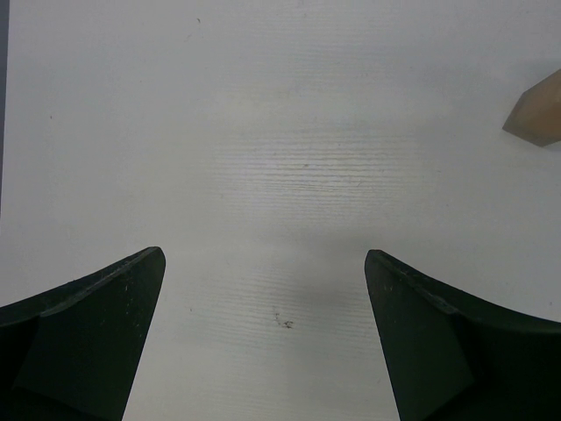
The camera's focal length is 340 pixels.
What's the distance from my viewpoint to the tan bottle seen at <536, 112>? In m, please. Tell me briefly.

Around 0.214 m.

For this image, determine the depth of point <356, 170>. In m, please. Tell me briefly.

Depth: 0.271 m.

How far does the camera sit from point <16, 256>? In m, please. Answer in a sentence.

That's 0.325 m.

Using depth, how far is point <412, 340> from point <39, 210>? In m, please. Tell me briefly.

About 0.348 m, straight-line.

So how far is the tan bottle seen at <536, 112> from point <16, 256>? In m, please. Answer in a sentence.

It comes to 0.442 m.

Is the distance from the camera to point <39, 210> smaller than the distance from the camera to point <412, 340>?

no

